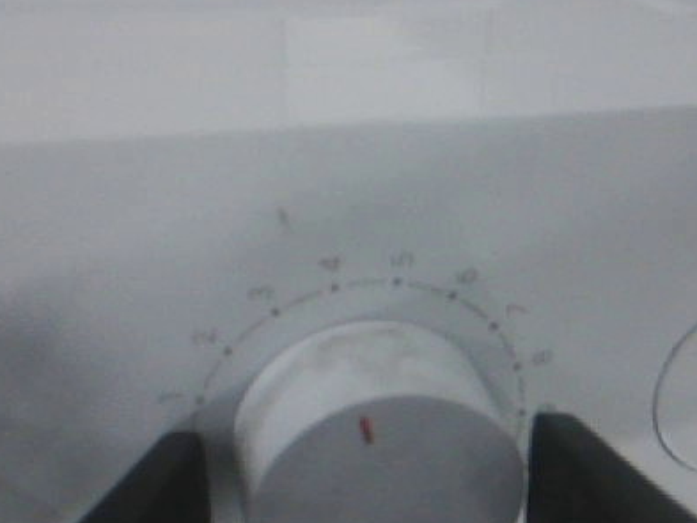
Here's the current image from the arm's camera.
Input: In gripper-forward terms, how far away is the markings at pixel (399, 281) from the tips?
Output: 8 millimetres
